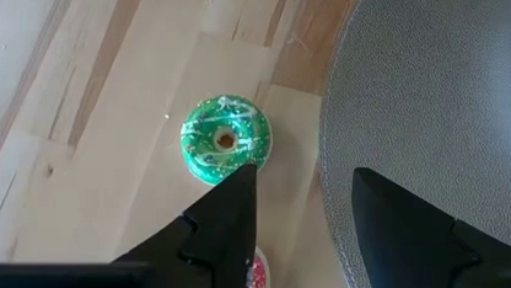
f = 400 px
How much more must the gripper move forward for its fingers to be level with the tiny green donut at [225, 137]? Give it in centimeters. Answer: 10.3 centimeters in the pointing direction.
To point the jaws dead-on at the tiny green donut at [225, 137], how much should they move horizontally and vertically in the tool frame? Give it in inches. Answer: Go 1.5 inches left and 1.1 inches down.
